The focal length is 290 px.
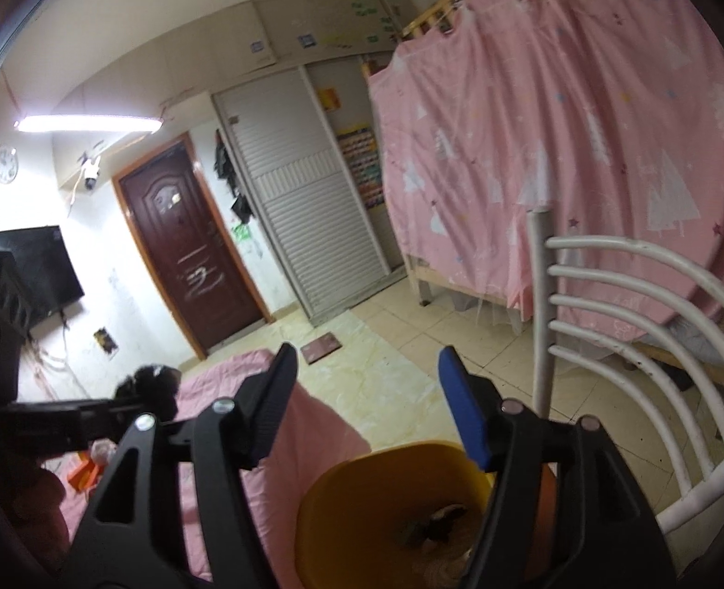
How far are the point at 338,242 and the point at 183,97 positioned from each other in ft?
5.64

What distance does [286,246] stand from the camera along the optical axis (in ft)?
6.65

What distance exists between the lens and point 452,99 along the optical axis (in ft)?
3.20

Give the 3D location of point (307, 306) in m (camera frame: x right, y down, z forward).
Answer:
(-0.427, 0.097, 2.207)

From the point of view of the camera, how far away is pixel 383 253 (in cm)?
237.3

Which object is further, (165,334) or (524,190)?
(165,334)

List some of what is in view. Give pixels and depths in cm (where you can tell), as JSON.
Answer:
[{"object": "long pink curtain", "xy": [548, 153], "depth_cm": 69.8}, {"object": "white metal chair", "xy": [640, 362]}, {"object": "yellow bin", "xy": [363, 482], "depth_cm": 32.4}]

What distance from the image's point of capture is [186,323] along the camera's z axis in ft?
7.94

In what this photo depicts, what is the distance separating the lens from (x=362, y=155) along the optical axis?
212.7cm

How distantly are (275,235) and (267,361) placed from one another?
1.72 metres

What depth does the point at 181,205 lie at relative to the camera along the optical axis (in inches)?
88.32

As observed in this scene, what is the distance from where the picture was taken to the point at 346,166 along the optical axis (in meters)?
2.02

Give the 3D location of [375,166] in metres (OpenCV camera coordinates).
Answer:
(0.108, -1.051, 2.188)

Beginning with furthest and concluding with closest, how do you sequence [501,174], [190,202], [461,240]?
[190,202] → [461,240] → [501,174]

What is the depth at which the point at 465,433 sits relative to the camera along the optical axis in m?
0.08

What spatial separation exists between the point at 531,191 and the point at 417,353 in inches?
39.23

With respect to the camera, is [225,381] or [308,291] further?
[308,291]

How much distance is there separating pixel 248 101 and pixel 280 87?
10.81 inches
